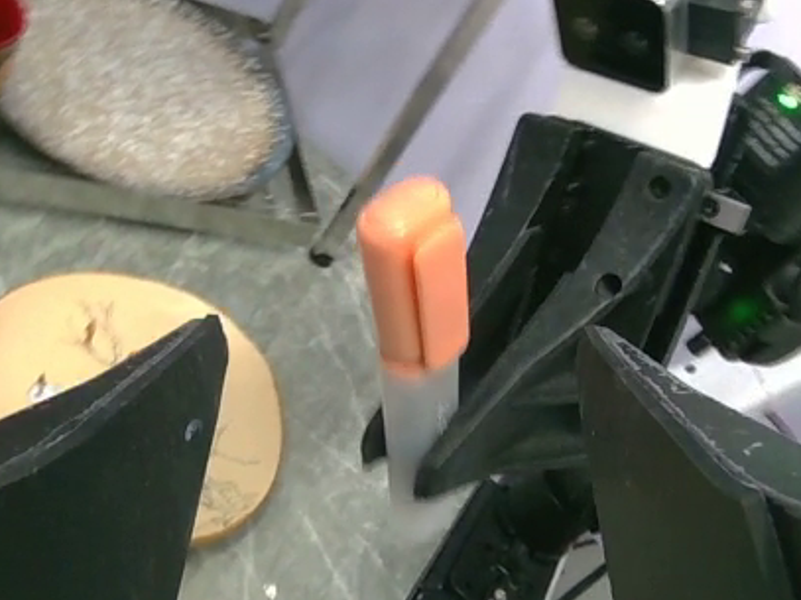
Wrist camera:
the orange cap physical width (meters) = 0.023
range to the orange cap (meters) = 0.159
